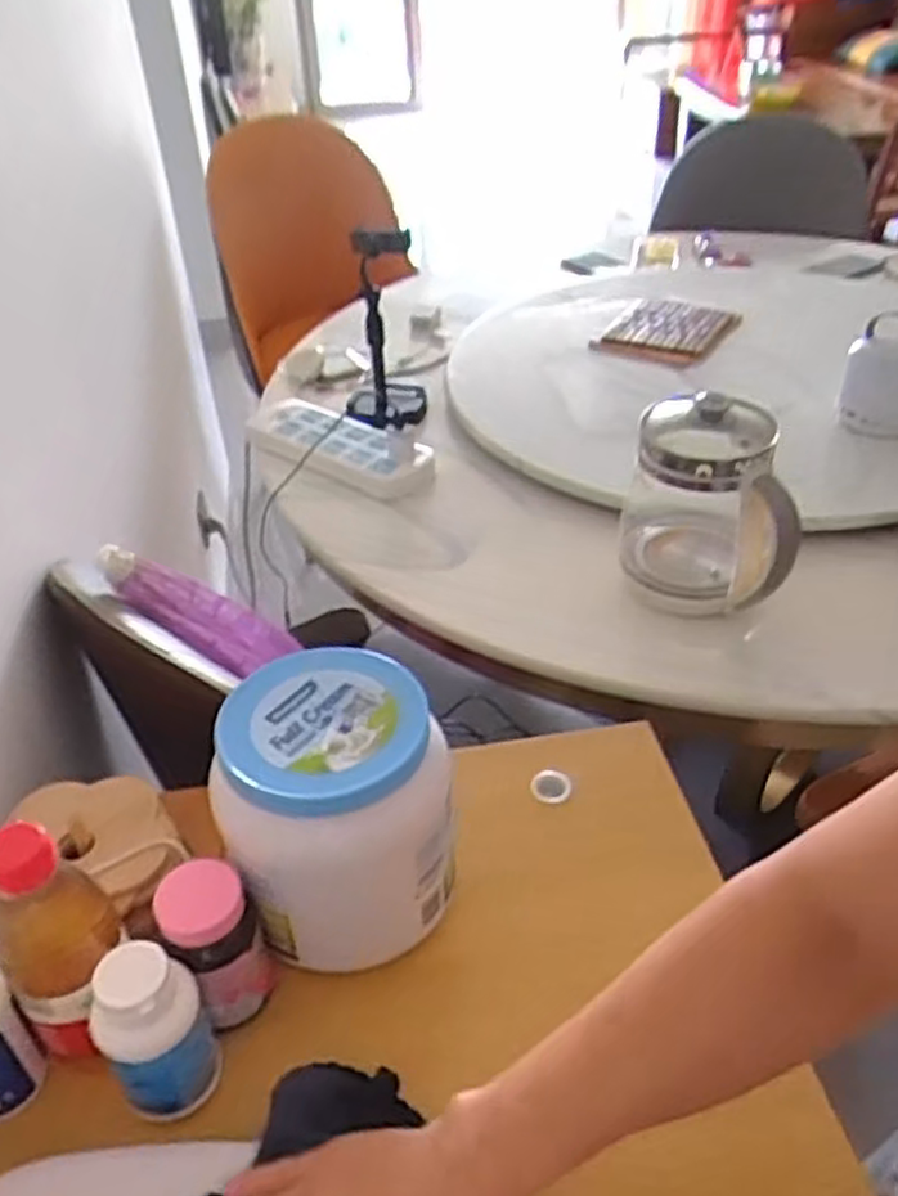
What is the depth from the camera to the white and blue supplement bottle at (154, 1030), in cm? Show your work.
Edges: (120, 944), (183, 1118)
True span across the line of sight ≈ 9.9 cm
Span in pixels = √((183 - 120)² + (1118 - 944)²) = 185 px
Focal length ≈ 950 px
Depth = focal length · true span / span in pixels = 950 · 9.9 / 185 = 50.8 cm
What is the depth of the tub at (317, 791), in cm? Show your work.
Edges: (331, 647), (331, 974)
True span across the line of sight ≈ 20.3 cm
Span in pixels = 974 - 647 = 327 px
Depth = focal length · true span / span in pixels = 950 · 20.3 / 327 = 59.0 cm
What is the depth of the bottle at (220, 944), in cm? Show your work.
Edges: (179, 865), (248, 1021)
True span across the line of sight ≈ 9.9 cm
Span in pixels = √((248 - 179)² + (1021 - 865)²) = 171 px
Depth = focal length · true span / span in pixels = 950 · 9.9 / 171 = 55.0 cm
